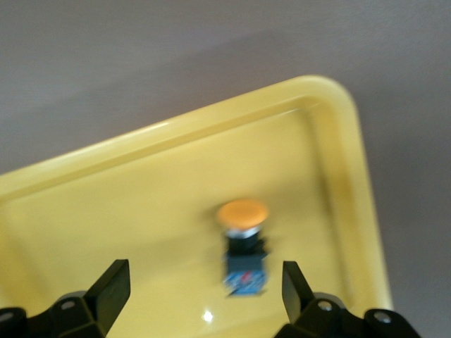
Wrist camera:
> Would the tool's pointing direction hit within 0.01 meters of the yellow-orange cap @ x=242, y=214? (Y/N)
N
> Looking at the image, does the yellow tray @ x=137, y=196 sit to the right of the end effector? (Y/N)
N
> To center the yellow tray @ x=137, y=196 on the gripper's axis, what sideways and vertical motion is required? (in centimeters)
left by 6.7 centimeters; up by 2.8 centimeters
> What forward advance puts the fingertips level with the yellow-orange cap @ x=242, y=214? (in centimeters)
5.9 centimeters
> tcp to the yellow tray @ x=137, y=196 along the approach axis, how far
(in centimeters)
7.9 centimeters
